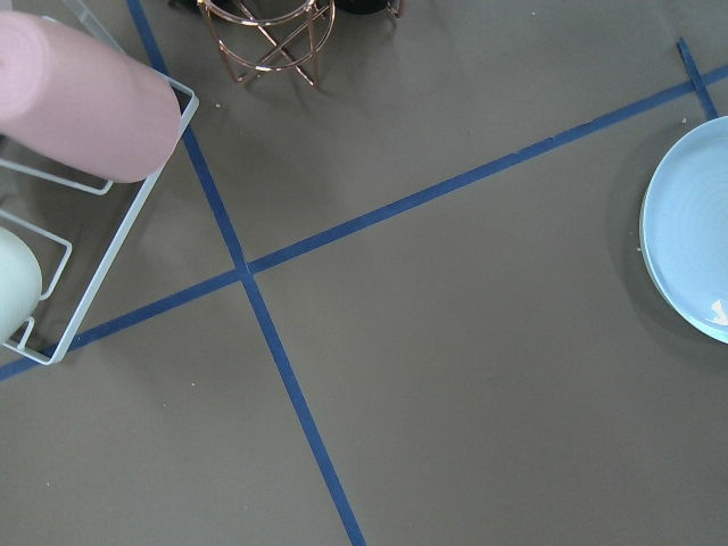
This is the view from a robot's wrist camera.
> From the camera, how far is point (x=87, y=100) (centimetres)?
It's about 26.9 cm away.
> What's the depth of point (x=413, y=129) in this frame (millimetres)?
That's 417 mm.
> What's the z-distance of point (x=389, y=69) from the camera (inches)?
That's 16.5 in.
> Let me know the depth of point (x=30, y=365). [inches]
About 15.3 in from the camera.
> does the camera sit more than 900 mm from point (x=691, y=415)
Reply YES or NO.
NO.
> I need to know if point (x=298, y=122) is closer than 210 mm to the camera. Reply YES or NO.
NO.
